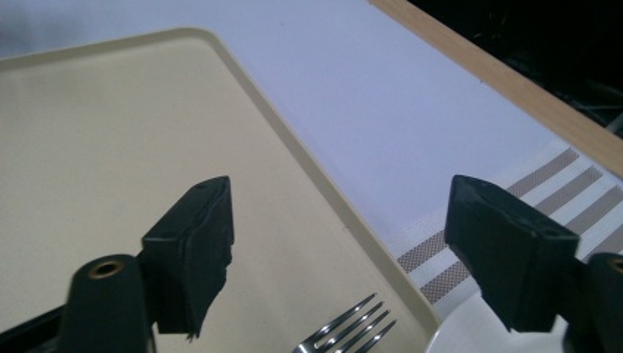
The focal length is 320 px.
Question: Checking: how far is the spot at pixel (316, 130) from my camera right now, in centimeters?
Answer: 28.2 cm.

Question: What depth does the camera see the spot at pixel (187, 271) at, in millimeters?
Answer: 64 mm.

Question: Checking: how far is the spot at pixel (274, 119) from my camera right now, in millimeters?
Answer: 268 mm.

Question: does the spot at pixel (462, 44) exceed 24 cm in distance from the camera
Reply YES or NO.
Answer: YES.

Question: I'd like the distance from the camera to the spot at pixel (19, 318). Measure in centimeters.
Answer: 16.7 cm.

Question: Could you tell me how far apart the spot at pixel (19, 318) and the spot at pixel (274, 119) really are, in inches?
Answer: 7.9 in.

